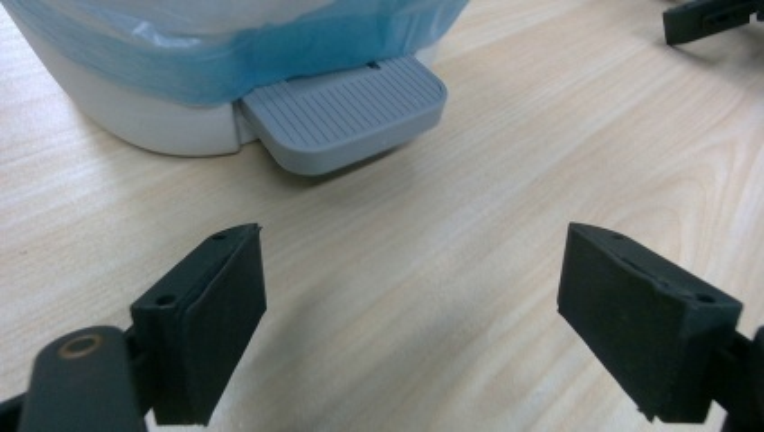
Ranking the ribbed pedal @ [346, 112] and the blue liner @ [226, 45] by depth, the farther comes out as the ribbed pedal.
